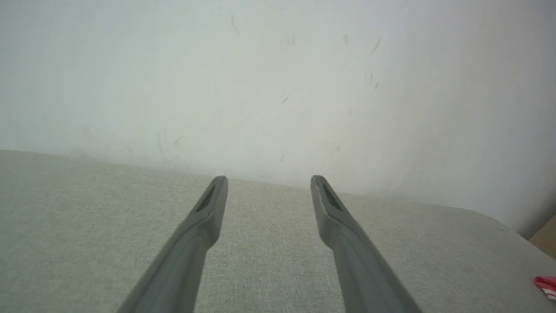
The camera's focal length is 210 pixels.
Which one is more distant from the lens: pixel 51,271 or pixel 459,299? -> pixel 459,299
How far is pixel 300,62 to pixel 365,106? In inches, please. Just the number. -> 6.9
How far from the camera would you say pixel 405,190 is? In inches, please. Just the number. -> 23.6
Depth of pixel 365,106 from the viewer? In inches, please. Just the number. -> 18.4
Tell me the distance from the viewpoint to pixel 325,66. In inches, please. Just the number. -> 16.5
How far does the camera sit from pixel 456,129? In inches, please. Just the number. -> 20.7
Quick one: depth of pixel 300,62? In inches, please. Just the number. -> 16.1
